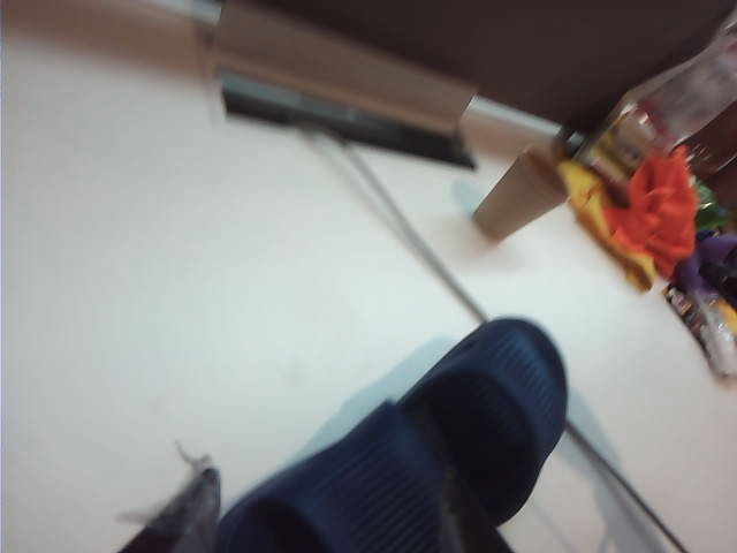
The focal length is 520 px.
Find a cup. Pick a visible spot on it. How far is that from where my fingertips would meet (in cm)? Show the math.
Where the fingertips would meet: at (327, 487), depth ≈ 9.5 cm
Cup: at (531, 189), depth ≈ 59.8 cm
Ahead = object depth - fingertip depth = 59.8 - 9.5 = 50.3 cm
Right of the fingertips ≈ 18.4 cm
Down from the fingertips ≈ -13.9 cm
Straight-line distance = √(ahead² + right² + down²) = √(50.3² + 18.4² + (-13.9)²) = 55.3 cm
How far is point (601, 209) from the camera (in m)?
0.838
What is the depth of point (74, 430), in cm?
30.4
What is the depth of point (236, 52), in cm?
55.9
